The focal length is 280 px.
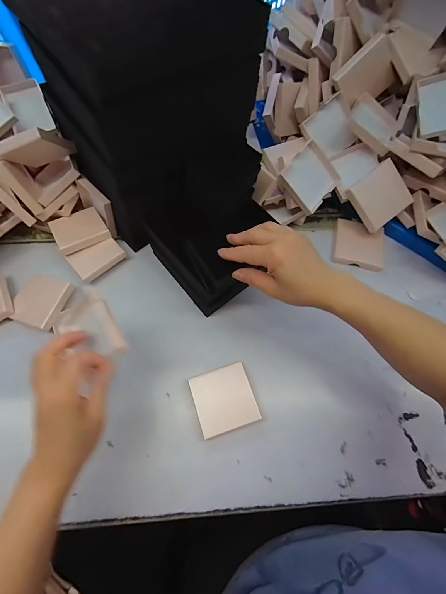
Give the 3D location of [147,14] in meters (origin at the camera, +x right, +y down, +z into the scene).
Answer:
(-0.078, -0.291, 0.288)

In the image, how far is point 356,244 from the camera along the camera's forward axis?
0.461 m

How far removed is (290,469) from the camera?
35.5 cm

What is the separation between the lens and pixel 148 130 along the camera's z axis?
1.022 feet

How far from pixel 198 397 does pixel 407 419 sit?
28.8 cm

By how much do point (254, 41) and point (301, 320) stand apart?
35.6 cm

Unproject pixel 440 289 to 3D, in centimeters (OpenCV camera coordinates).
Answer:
(34.9, -1.1, 45.0)

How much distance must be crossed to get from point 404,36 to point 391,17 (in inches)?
1.39

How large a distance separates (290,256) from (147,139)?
207mm

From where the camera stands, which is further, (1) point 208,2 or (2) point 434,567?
(1) point 208,2

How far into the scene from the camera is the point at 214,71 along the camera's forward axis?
31.1 cm

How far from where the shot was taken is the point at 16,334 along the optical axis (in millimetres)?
445

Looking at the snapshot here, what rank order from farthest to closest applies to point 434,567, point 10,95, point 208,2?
point 10,95
point 208,2
point 434,567

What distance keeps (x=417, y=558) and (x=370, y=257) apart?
14.66 inches

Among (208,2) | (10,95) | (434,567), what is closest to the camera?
(434,567)

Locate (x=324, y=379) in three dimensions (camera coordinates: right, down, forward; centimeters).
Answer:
(14.6, 12.0, 40.5)

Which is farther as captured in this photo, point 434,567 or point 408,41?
point 408,41

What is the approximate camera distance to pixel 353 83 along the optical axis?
43.3cm

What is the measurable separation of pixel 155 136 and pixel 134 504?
0.431 metres

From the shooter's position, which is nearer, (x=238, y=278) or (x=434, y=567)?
(x=434, y=567)

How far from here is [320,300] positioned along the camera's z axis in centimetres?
28.6

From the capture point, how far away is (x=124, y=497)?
33.7 centimetres

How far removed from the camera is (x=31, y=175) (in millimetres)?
450
